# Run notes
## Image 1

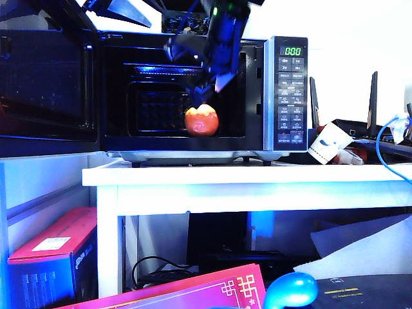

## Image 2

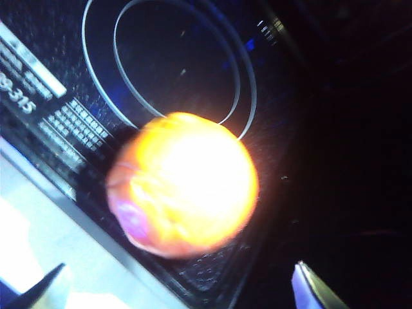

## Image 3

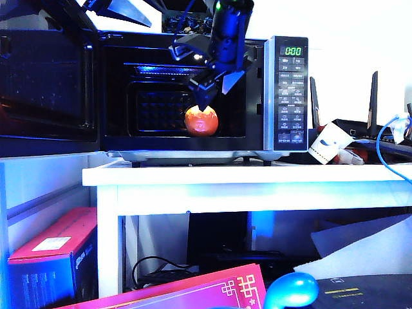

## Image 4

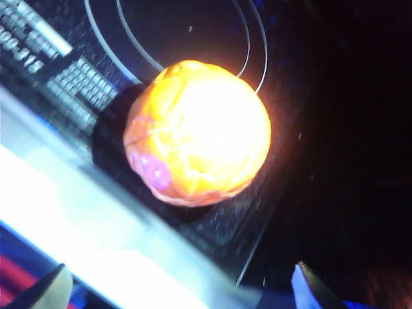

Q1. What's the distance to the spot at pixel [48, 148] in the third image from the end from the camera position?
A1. About 166 mm

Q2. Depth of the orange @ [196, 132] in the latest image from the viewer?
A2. About 128 mm

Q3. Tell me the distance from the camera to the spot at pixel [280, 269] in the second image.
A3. About 204 mm

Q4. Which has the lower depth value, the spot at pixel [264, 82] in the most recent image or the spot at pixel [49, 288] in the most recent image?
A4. The spot at pixel [49, 288] in the most recent image

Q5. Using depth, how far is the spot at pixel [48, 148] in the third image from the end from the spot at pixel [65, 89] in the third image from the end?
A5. About 39 mm

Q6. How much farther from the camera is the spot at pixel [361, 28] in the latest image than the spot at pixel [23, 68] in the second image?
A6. 140 mm

